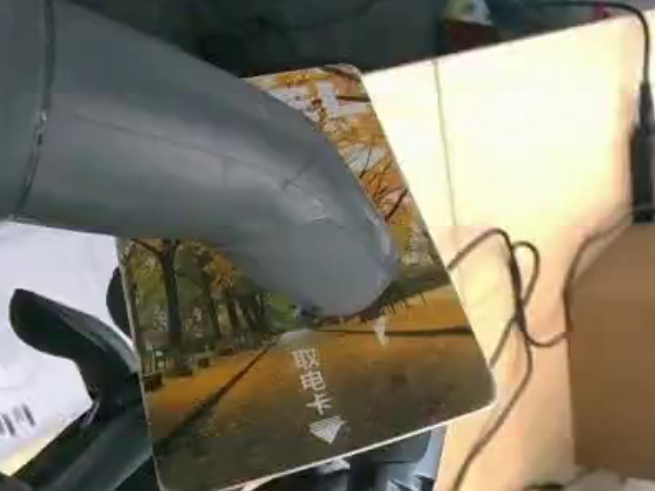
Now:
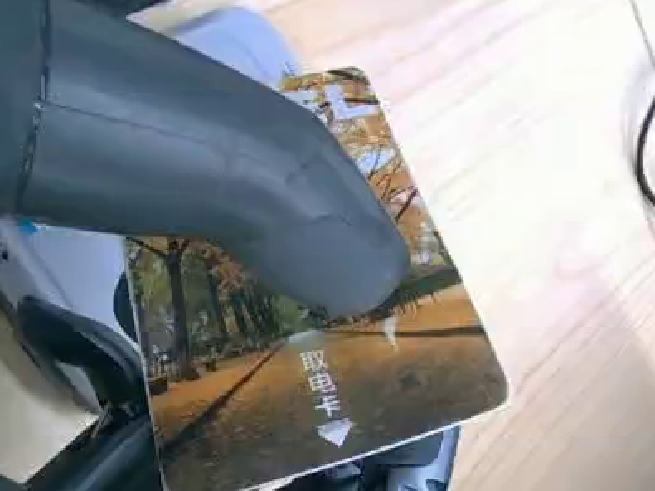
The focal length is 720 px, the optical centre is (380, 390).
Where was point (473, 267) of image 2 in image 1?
hidden
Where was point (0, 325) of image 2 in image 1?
out of view
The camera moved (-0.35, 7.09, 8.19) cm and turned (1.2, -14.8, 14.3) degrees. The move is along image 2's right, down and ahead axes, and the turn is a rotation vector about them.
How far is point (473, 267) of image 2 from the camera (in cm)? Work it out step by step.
Match in image 1: hidden, so can't triangulate
Depth by eye ≈ 33.7 cm
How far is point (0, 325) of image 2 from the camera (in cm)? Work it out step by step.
Match in image 1: out of view, so can't triangulate
Depth by eye ≈ 21.7 cm
